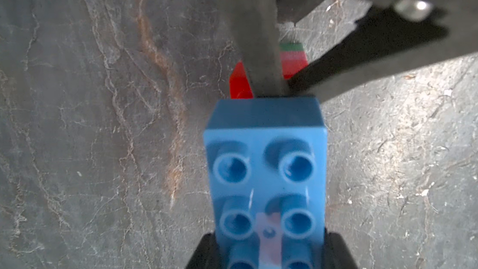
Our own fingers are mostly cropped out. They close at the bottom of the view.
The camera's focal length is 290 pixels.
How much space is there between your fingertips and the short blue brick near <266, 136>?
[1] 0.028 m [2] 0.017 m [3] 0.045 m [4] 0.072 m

[3] 0.045 m

